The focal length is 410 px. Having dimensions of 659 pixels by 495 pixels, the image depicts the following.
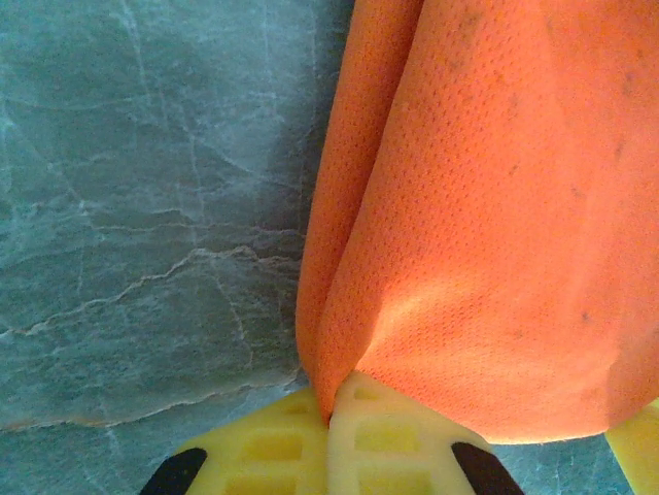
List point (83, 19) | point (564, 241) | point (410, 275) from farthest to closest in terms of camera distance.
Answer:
1. point (564, 241)
2. point (410, 275)
3. point (83, 19)

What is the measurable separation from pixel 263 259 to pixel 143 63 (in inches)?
1.77

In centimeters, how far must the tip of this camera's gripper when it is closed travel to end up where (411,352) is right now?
2.2

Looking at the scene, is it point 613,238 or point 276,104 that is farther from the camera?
point 613,238

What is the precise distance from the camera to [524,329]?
109mm

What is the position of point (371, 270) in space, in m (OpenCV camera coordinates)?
(0.009, 0.004, 0.080)

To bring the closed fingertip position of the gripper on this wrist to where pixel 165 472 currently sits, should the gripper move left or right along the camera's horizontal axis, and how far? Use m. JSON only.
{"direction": "left", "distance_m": 0.024}

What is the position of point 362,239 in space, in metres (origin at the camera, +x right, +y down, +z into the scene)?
(0.007, -0.002, 0.079)

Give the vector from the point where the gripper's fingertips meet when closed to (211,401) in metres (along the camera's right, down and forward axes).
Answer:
(-0.029, 0.003, 0.005)

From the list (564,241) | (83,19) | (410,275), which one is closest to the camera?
(83,19)

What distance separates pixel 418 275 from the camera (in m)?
0.088

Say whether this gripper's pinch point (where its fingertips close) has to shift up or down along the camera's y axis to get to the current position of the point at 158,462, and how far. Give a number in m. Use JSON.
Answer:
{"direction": "down", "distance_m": 0.018}

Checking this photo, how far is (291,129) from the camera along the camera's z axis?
8.5cm

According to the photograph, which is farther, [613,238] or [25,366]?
[613,238]

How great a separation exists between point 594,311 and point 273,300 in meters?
0.097

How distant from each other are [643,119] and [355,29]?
87mm

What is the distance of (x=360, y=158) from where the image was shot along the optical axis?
0.259ft

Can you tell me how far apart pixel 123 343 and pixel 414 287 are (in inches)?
2.51

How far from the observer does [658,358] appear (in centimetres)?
14.1

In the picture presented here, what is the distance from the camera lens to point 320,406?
7.7 centimetres

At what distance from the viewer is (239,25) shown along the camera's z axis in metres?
0.075

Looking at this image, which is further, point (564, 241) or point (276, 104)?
point (564, 241)

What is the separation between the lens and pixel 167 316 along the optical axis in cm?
8.8

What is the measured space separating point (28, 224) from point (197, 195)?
1.17 inches

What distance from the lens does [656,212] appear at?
121mm

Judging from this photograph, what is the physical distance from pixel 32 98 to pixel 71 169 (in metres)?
0.012

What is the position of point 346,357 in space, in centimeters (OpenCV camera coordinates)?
(0.4, 2.1, 7.9)
